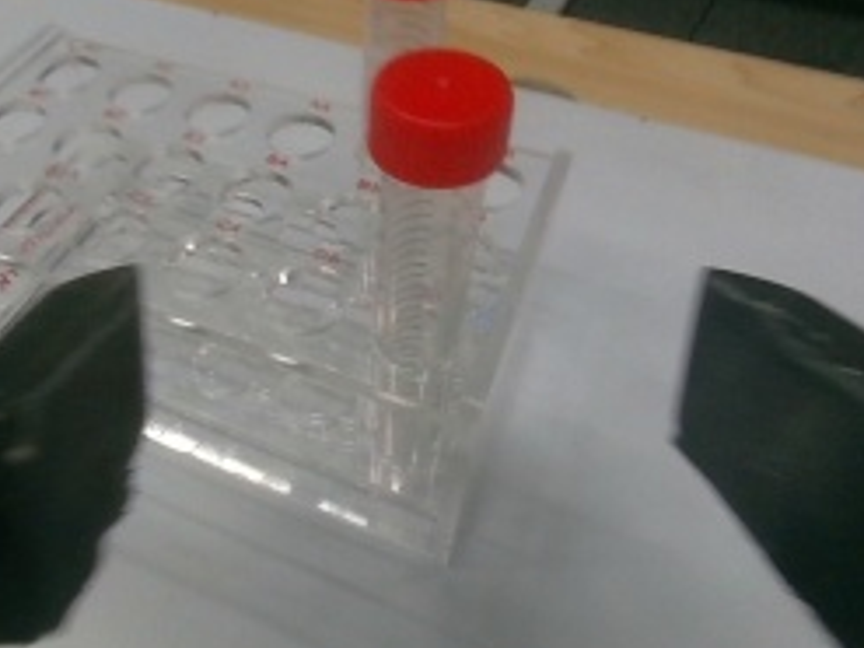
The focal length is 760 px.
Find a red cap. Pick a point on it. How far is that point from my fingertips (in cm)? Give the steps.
Where the fingertips would meet: at (398, 316), depth ≈ 11.2 cm
Red cap: at (445, 96), depth ≈ 10.6 cm
Ahead = object depth - fingertip depth = 10.6 - 11.2 = -0.6 cm
Right of the fingertips ≈ 0.6 cm
Down from the fingertips ≈ -3.1 cm
Distance = √(ahead² + right² + down²) = √((-0.6)² + 0.6² + (-3.1)²) = 3.2 cm
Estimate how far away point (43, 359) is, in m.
0.07
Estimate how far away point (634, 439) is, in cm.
21.0
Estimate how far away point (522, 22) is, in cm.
39.1
